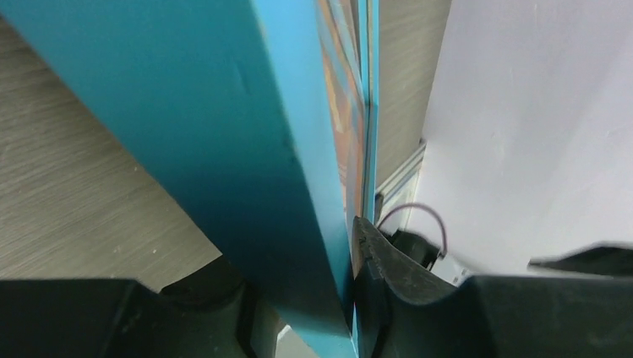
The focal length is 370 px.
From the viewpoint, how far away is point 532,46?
0.60 meters

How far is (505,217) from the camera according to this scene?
781mm

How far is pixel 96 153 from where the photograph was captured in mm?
227

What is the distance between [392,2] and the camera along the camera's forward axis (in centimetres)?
45.1

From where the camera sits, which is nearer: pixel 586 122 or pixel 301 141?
pixel 301 141

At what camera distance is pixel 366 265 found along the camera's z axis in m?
0.09

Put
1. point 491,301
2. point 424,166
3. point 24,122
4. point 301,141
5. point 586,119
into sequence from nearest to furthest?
point 491,301
point 301,141
point 24,122
point 586,119
point 424,166

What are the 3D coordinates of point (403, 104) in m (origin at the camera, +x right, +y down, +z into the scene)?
(0.148, -0.127, 0.615)

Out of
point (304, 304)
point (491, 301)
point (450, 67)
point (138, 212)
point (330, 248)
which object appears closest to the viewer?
point (491, 301)

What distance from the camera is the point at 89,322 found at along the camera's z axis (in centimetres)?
3.2

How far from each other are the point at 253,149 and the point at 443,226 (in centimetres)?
90.1

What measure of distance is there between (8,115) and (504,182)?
78.2 cm

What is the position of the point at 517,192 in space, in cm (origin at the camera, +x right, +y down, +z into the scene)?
(41.3, 2.9, 73.9)

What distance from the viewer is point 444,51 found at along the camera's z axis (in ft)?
2.24

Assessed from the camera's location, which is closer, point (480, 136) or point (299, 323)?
point (299, 323)

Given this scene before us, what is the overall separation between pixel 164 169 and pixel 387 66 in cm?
49.0

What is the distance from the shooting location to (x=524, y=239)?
2.549ft

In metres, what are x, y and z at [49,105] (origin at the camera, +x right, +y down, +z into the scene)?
(-0.143, -0.039, 0.196)

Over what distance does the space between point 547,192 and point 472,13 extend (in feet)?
1.22

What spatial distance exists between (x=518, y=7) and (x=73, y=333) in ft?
2.36

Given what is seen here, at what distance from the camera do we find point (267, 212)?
70 millimetres

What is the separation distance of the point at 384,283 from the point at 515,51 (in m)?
0.68

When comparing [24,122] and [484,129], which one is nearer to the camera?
[24,122]
